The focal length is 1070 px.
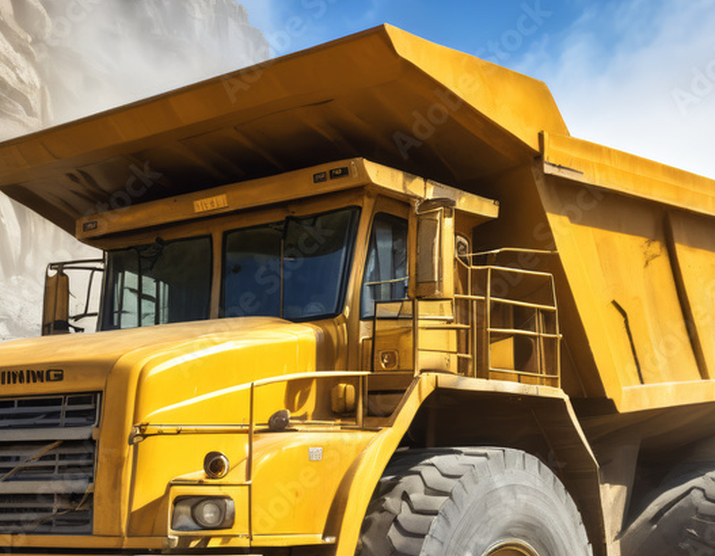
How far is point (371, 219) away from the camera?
5.66m

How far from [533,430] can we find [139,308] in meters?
2.45

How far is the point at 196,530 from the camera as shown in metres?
4.32

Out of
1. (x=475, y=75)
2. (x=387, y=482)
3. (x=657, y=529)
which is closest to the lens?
(x=387, y=482)

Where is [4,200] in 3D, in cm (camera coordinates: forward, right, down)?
(3051, -984, -215)

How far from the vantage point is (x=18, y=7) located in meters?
35.6

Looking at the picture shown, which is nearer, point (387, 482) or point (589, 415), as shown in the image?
point (387, 482)

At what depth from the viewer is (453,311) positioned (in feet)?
18.6

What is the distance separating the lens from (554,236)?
641 cm

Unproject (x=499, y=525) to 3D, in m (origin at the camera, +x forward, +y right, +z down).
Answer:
(5.15, 0.70, 1.21)

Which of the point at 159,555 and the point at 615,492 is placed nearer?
the point at 159,555

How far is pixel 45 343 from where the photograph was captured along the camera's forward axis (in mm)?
5414

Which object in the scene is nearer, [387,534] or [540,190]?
[387,534]

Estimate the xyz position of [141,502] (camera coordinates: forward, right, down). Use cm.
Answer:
(440, -89, 93)

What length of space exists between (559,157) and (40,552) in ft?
12.2

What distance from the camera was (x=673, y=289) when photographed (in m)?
7.57

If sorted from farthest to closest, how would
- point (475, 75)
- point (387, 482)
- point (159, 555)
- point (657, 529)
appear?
1. point (657, 529)
2. point (475, 75)
3. point (387, 482)
4. point (159, 555)

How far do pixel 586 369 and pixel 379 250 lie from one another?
1694 millimetres

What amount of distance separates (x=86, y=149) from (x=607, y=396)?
3.52 meters

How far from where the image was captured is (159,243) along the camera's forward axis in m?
6.39

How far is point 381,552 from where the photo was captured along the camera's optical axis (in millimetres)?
4693

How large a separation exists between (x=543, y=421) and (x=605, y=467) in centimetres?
118

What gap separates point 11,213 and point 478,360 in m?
27.9
